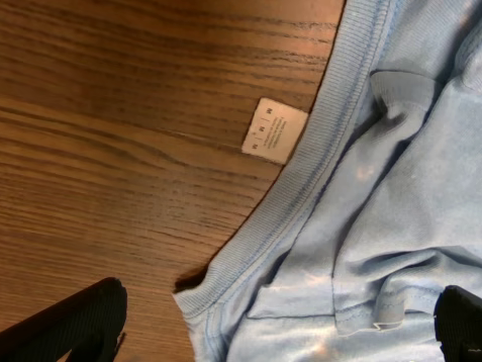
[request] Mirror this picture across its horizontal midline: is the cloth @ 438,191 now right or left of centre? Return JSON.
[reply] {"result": "right"}
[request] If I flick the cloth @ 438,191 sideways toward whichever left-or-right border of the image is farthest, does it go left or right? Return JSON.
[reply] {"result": "left"}
